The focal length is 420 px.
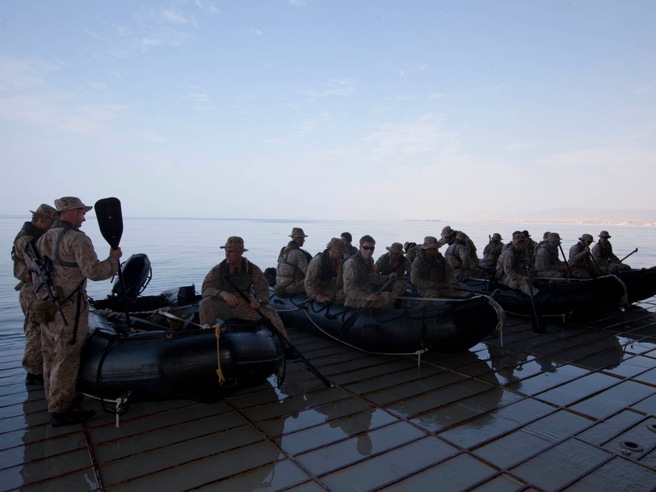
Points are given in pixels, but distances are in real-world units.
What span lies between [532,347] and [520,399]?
206cm

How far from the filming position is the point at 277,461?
10.5 ft

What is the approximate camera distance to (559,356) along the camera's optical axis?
553cm

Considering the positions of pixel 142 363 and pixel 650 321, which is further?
pixel 650 321

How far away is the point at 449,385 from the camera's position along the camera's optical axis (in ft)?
15.1

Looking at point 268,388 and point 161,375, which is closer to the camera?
point 161,375

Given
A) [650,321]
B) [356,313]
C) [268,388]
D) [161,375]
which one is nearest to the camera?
[161,375]

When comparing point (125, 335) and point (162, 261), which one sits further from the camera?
point (162, 261)

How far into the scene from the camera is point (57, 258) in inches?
155

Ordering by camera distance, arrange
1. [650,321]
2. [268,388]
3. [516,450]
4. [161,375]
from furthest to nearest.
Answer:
[650,321] > [268,388] > [161,375] > [516,450]

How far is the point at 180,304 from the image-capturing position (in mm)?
6973

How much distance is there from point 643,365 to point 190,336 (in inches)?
212

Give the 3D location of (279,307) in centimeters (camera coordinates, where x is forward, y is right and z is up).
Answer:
(742, -85, -108)

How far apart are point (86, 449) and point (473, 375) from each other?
3.92m

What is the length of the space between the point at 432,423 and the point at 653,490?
159 centimetres

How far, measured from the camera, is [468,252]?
9.25m

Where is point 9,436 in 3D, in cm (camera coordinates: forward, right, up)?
(366, -268, -161)

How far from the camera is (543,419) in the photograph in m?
3.75

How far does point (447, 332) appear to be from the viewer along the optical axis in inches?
204

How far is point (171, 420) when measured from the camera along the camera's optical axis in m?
3.94

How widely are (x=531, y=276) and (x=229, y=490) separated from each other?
6681 mm

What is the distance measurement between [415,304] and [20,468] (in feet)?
17.2

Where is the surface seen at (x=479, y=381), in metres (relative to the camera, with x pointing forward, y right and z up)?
(4.69, 1.71, -1.54)
